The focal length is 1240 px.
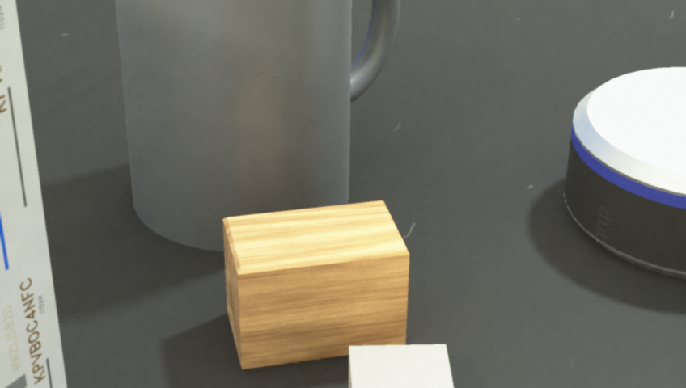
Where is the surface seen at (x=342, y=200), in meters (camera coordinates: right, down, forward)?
(0.000, 0.002, 0.401)

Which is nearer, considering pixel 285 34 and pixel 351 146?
pixel 285 34

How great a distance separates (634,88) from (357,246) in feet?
0.43

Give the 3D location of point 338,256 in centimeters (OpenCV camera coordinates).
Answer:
(-0.1, 1.6, 32.2)

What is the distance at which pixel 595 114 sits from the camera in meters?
0.39

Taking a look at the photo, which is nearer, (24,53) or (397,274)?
(397,274)

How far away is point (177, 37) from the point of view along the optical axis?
0.35 metres

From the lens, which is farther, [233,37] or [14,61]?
[233,37]

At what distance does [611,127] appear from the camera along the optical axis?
1.250 feet

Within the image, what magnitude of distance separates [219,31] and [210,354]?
0.09 meters

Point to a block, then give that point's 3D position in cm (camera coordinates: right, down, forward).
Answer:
(315, 283), at (-0.7, 2.3, 32.3)

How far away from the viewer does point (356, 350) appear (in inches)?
12.51

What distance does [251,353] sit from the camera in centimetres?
33.0

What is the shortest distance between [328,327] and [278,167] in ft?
0.20

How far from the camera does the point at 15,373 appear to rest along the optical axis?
0.753ft

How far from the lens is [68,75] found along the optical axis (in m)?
0.49

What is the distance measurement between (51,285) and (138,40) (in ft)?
0.47

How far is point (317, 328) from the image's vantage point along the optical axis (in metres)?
0.33
